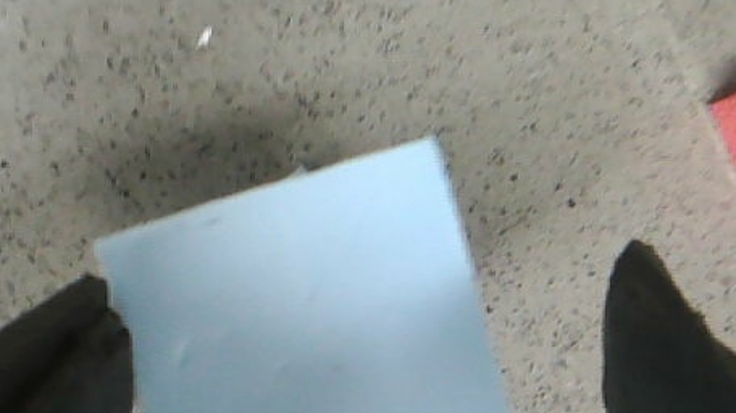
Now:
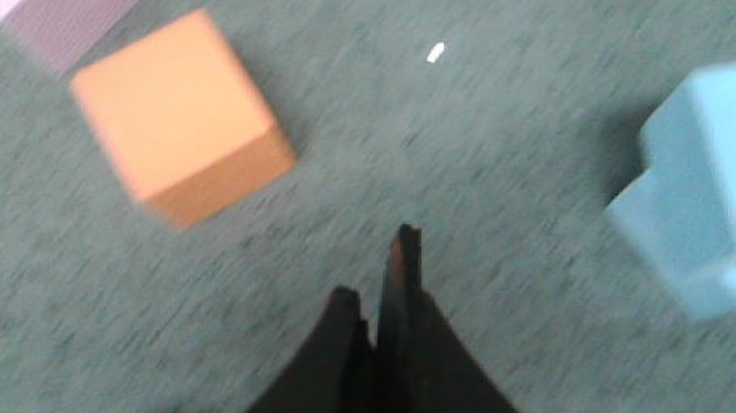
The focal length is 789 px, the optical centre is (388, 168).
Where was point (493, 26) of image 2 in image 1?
out of view
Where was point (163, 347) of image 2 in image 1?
out of view
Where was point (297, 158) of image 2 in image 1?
out of view
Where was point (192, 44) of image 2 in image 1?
out of view
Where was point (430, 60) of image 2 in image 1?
out of view
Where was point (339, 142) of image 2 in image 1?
out of view
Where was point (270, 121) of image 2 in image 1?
out of view
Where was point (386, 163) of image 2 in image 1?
out of view
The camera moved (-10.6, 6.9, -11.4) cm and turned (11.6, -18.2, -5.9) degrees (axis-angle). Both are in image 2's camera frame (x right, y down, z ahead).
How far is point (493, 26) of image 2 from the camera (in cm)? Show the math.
Match in image 1: out of view, so can't triangulate
Depth ≈ 38.1 cm
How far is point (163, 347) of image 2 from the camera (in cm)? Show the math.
Match in image 1: out of view, so can't triangulate
Depth ≈ 34.3 cm
